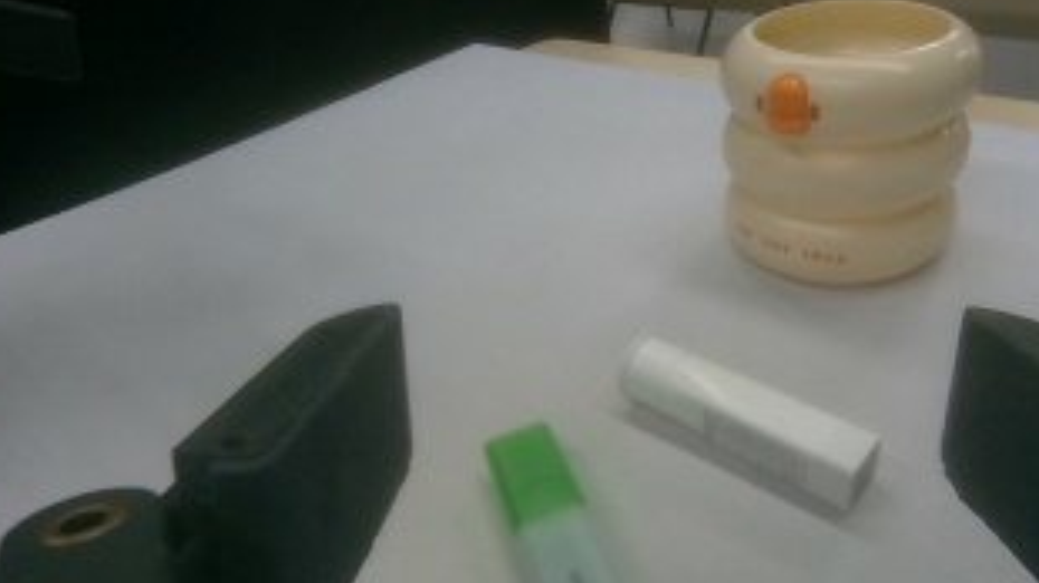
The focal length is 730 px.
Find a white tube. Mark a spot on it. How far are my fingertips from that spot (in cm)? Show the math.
Where the fingertips would meet: pixel (666, 337), depth ~ 11.2 cm
White tube: pixel (755, 420), depth ~ 23.3 cm
Ahead = object depth - fingertip depth = 23.3 - 11.2 = 12.1 cm
Right of the fingertips ~ 3.8 cm
Down from the fingertips ~ 3.4 cm
Straight-line distance = sqrt(ahead**2 + right**2 + down**2) = sqrt(12.1**2 + 3.8**2 + 3.4**2) = 13.1 cm
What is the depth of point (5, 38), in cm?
26.7
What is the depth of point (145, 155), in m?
0.841
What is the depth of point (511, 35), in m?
1.288
